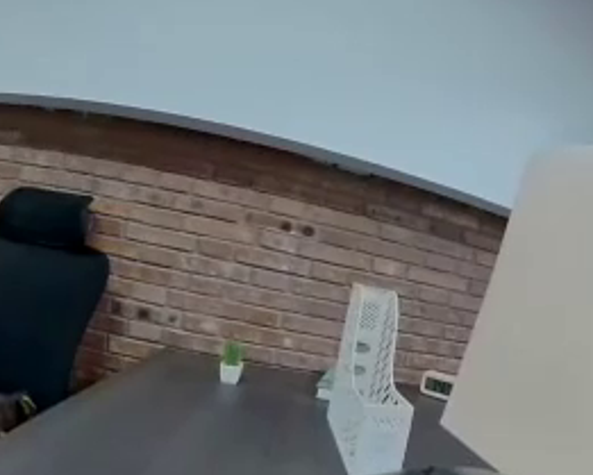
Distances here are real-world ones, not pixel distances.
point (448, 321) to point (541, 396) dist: 950 mm.
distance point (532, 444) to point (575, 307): 119 mm.
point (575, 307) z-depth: 198 mm.
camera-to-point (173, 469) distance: 446 mm.
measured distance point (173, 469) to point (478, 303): 1049 mm.
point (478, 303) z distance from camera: 1081 mm.
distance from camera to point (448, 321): 1076 mm.
